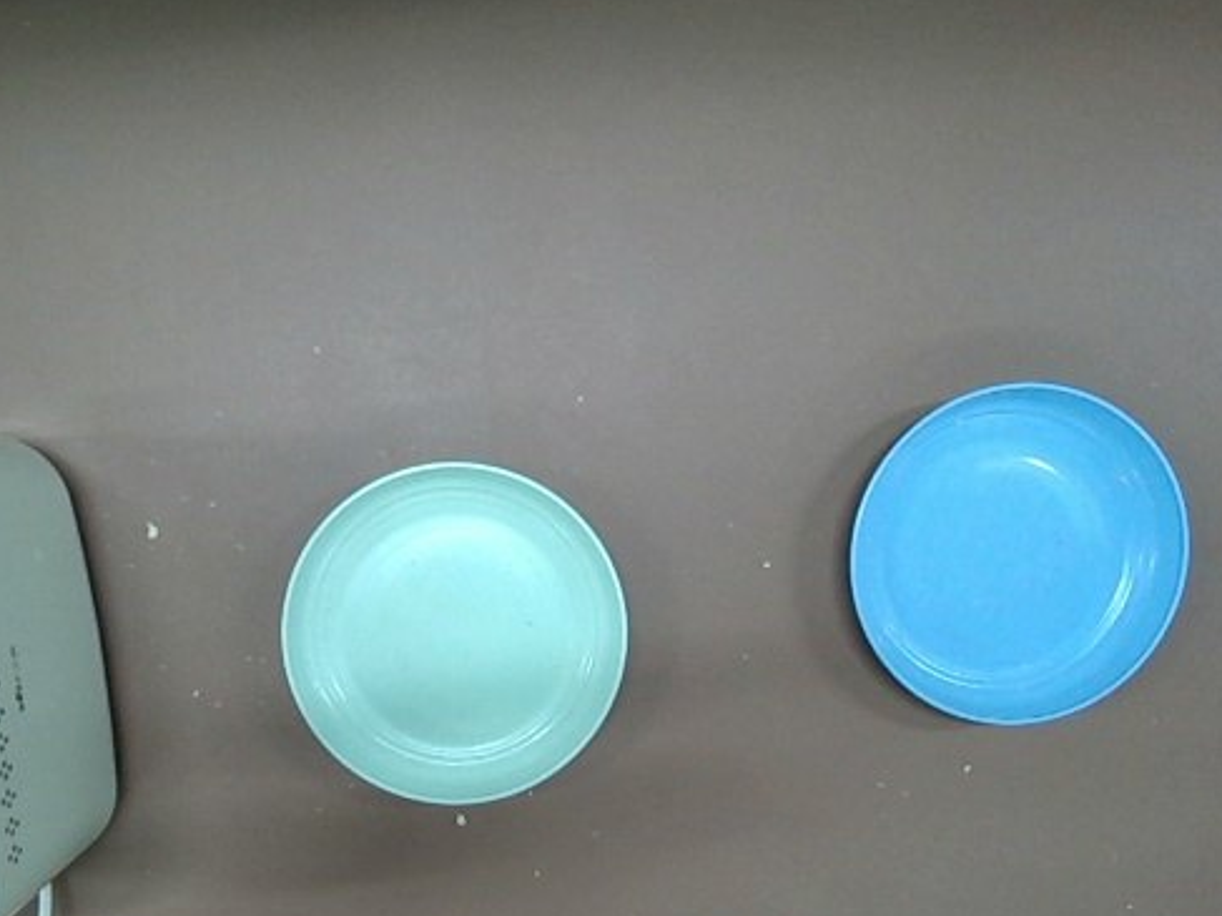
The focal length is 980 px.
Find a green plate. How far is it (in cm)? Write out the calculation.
Position in the image: (452, 611)
Edge pixels: (284, 633), (626, 633)
Size in pixels = 626 − 284 = 342 px
Real size ≈ 19.8 cm
Distance from the camera = focal length × real size / size in pixels = 980 × 19.8 / 342 = 56.7 cm
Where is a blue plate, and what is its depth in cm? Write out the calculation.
Position in the image: (1020, 538)
Edge pixels: (1020, 385), (1020, 724)
Size in pixels = 724 − 385 = 339 px
Real size ≈ 19.8 cm
Distance from the camera = focal length × real size / size in pixels = 980 × 19.8 / 339 = 57.2 cm
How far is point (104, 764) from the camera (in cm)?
56.1
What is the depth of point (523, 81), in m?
0.55
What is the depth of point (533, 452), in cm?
57.5
